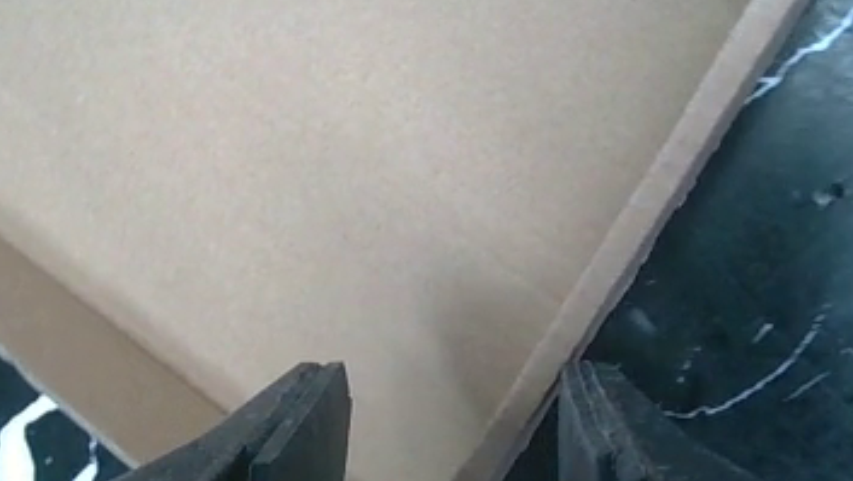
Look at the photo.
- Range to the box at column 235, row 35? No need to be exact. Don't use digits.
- one hundred eighty-nine millimetres
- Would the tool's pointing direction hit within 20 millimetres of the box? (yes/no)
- no
